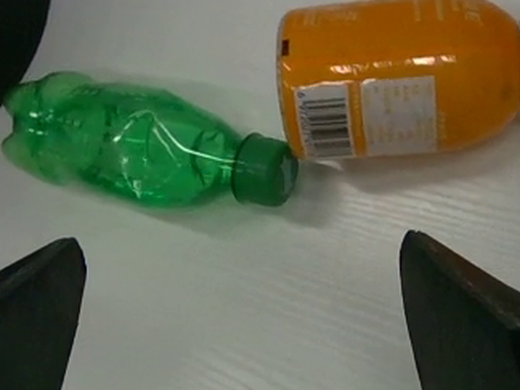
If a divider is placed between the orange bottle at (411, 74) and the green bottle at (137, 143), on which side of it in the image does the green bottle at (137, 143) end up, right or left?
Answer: left
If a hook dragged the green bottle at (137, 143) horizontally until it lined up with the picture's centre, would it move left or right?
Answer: right
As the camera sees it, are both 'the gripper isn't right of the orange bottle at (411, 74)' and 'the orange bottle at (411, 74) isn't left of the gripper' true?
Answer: yes
